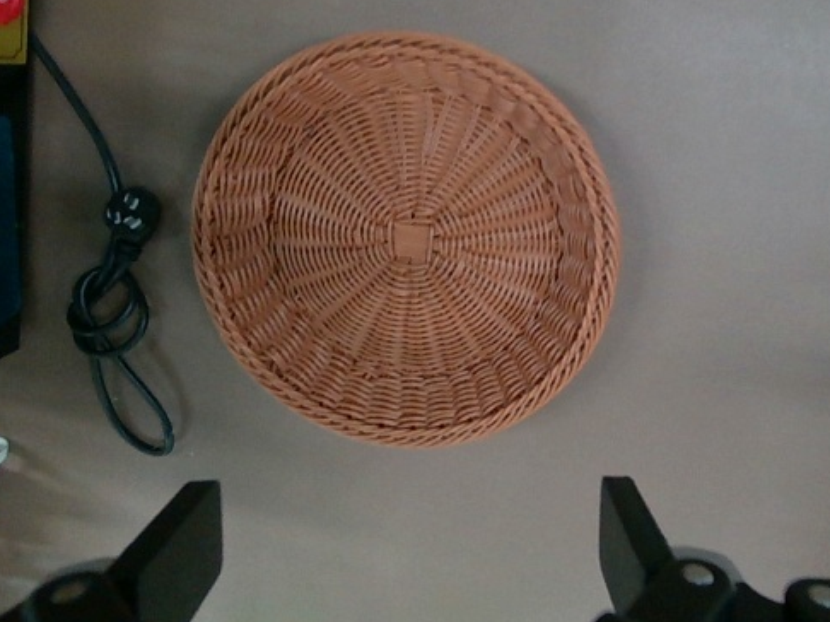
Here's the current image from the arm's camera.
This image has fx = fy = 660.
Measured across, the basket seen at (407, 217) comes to 29.2 centimeters.
